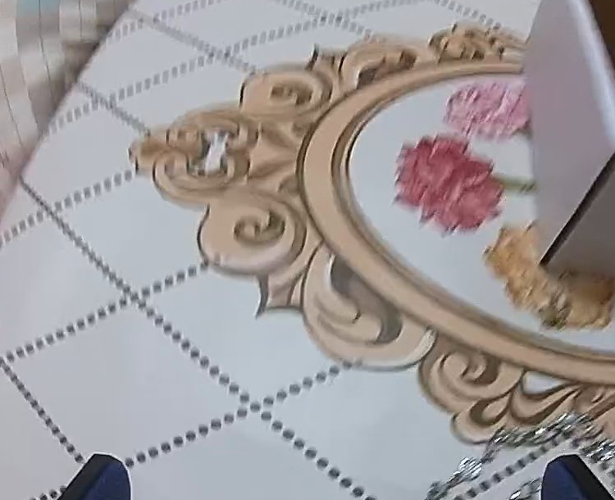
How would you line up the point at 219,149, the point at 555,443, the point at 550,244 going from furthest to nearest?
the point at 219,149 → the point at 550,244 → the point at 555,443

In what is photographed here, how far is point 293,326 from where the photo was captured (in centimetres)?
17.1

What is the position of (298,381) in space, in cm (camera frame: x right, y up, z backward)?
(-0.3, -4.3, -16.2)

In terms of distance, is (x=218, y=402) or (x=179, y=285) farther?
(x=179, y=285)

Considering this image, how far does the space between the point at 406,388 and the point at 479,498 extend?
4.4 centimetres

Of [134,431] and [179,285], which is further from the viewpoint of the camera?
[179,285]

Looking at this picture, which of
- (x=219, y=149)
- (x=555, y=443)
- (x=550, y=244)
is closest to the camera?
(x=555, y=443)

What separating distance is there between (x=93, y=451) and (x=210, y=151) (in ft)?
0.425

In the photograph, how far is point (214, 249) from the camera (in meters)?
0.188

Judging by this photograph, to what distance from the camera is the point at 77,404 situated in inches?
6.38

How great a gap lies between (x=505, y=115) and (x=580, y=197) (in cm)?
8.8

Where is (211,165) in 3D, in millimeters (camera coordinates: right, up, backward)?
(-40, 36, -208)

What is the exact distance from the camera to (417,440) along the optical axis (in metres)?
0.150

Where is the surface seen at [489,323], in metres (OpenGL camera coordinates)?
(0.064, -0.025, -0.167)

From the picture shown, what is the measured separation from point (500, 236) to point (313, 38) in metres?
0.140

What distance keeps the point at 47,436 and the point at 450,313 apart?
0.153 m

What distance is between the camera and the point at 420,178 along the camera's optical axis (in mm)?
198

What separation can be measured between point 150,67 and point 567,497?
0.256 meters

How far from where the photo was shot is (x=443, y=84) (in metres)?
0.224

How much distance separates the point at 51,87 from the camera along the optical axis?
0.262m

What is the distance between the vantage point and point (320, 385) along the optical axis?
161 millimetres

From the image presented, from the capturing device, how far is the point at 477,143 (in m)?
0.206

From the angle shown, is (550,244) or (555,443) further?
(550,244)
